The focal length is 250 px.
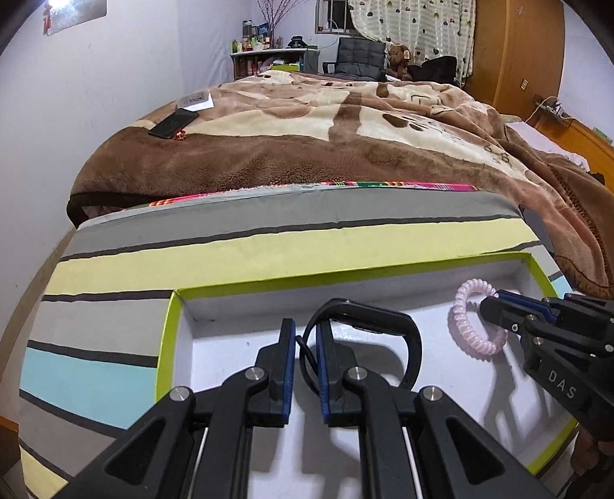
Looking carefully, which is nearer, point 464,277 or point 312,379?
point 312,379

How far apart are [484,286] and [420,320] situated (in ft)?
0.20

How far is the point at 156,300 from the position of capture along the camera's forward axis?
0.493ft

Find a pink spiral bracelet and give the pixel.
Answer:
[467, 327]

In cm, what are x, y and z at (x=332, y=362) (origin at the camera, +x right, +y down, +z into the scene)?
(0.9, 4.0, 8.0)

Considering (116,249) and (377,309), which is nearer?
(377,309)

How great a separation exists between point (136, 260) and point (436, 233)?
26.9 centimetres

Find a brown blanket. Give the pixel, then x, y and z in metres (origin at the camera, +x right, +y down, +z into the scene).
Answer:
(348, 140), at (0.091, -0.242, 0.500)

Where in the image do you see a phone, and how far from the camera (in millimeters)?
[174,124], 545 millimeters

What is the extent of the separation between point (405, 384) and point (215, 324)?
115 millimetres

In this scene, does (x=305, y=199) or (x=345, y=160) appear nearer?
(x=305, y=199)

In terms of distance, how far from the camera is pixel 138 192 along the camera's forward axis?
1.367ft

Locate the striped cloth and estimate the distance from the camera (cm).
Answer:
[268, 247], 18.6 cm

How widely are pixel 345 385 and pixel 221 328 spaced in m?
0.09

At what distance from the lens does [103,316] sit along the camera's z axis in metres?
0.13

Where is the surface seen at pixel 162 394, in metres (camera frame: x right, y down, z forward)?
(-0.067, 0.065, 0.084)

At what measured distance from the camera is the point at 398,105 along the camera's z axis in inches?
31.36

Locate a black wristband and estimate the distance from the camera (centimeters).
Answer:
(388, 319), 12.0 centimeters

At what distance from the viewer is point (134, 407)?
96 millimetres

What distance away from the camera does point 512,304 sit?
11.4 cm

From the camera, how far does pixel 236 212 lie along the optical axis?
214 mm

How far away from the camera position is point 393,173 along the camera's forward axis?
0.44 m
